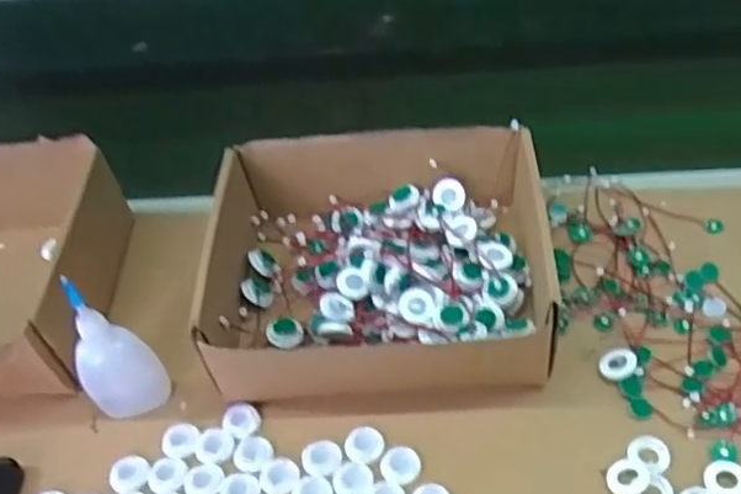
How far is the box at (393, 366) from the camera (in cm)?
48.9
